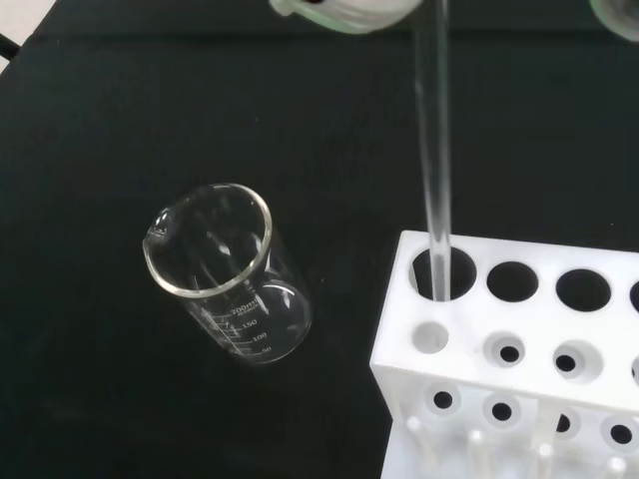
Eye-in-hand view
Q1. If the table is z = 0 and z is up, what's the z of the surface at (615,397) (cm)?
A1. Approximately 8.9 centimeters

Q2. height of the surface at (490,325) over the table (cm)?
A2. Approximately 9.0 centimeters

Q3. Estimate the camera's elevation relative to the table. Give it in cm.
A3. Approximately 34.0 centimeters

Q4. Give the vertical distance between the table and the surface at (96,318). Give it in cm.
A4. Approximately 0.0 centimeters

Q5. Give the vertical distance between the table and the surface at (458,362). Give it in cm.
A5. Approximately 9.1 centimeters

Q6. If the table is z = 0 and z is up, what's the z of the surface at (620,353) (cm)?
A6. Approximately 8.9 centimeters

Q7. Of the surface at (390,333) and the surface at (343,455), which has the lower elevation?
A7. The surface at (343,455)

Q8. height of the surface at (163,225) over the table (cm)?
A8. Approximately 9.2 centimeters

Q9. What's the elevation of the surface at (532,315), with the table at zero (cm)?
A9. Approximately 9.0 centimeters

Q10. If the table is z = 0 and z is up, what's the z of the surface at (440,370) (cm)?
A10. Approximately 9.1 centimeters

